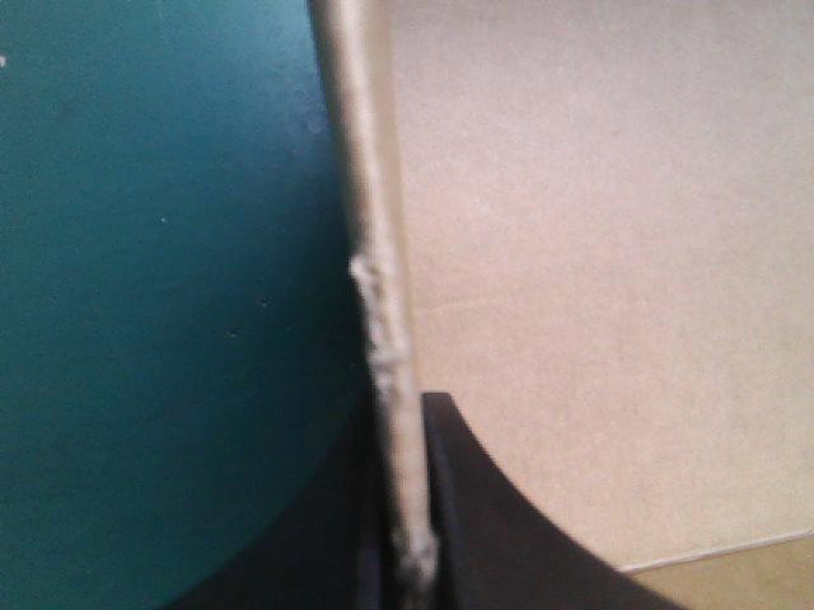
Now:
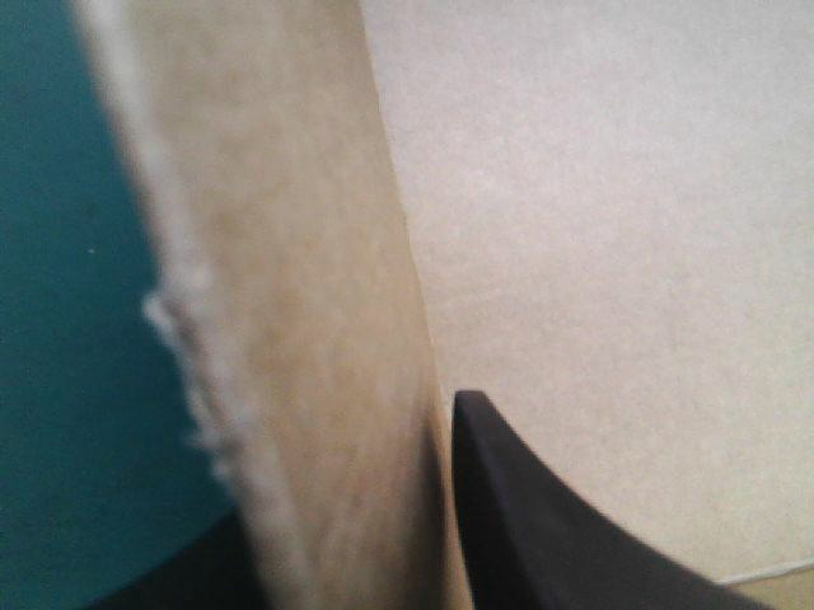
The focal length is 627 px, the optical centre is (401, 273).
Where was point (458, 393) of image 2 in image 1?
on the gripper
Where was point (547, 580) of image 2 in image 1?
on the gripper
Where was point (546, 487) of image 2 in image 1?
on the gripper
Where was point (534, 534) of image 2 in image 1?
on the gripper
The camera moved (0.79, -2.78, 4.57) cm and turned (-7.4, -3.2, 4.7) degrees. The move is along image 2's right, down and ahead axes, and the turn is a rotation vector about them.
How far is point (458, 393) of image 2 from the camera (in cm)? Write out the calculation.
Match in image 1: it moves with the camera, so can't triangulate
Depth ~ 11.6 cm
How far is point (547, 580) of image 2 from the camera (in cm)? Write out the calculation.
Match in image 1: it moves with the camera, so can't triangulate
Depth ~ 6.2 cm
